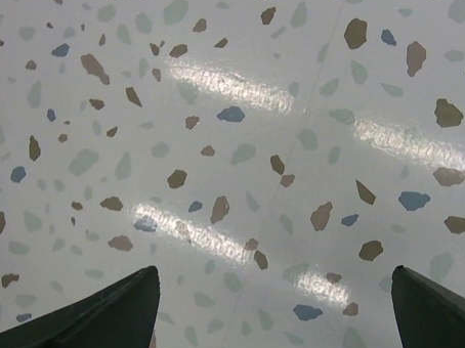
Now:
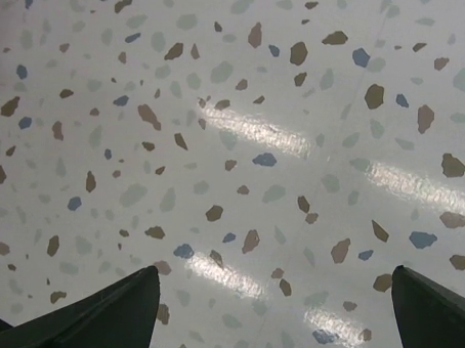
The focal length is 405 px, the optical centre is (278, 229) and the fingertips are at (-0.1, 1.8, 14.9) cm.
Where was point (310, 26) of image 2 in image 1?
out of view
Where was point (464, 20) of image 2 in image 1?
out of view
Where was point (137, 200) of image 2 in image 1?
[89, 167]
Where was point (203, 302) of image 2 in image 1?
[170, 280]
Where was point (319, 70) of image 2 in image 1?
[289, 3]
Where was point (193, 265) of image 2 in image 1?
[157, 239]
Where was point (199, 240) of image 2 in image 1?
[161, 210]
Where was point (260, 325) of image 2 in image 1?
[235, 303]
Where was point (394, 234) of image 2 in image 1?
[382, 196]
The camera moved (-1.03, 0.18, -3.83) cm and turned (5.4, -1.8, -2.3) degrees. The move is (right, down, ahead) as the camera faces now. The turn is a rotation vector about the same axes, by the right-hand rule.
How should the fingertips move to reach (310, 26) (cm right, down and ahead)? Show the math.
In image 1: out of view, so can't triangulate
Estimated depth ≈ 31.7 cm
Right of the camera ≈ 2.5 cm
Down from the camera ≈ -16.1 cm
Offset = (right, down, depth) - fingertips = (2.5, -16.1, 31.7) - (-0.1, 1.8, 14.9) = (2.6, -17.9, 16.8) cm
Between the fingers? no
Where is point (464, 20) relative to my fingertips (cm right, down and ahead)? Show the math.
In image 1: out of view, so can't triangulate
Estimated depth ≈ 28.8 cm
Right of the camera ≈ 13.4 cm
Down from the camera ≈ -15.1 cm
Offset = (right, down, depth) - fingertips = (13.4, -15.1, 28.8) - (-0.1, 1.8, 14.9) = (13.5, -16.9, 13.9) cm
Between the fingers? no
